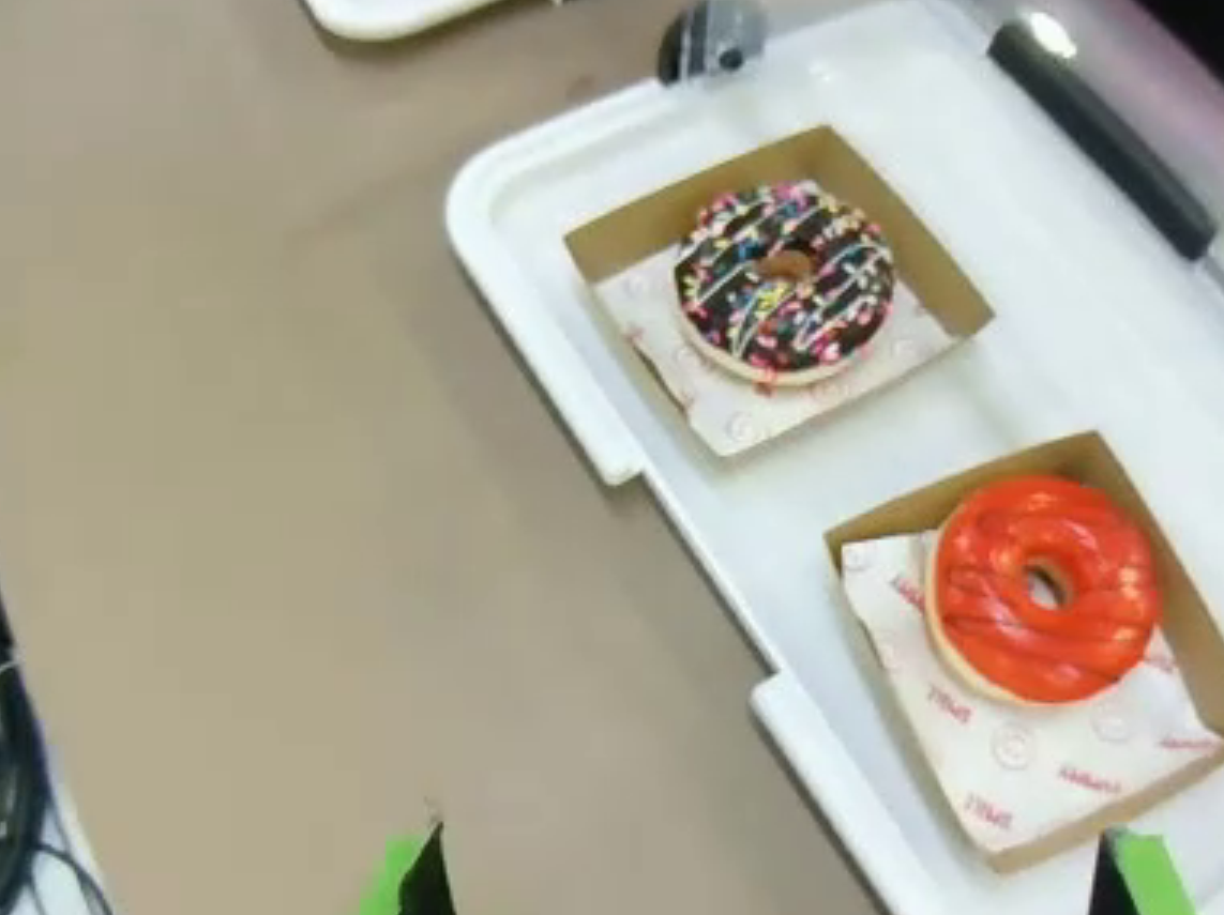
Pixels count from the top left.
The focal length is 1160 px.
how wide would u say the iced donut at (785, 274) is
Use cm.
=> 9.0
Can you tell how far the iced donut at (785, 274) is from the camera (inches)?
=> 19.4
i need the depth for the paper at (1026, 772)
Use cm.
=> 42.8
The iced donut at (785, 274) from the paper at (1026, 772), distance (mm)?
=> 231
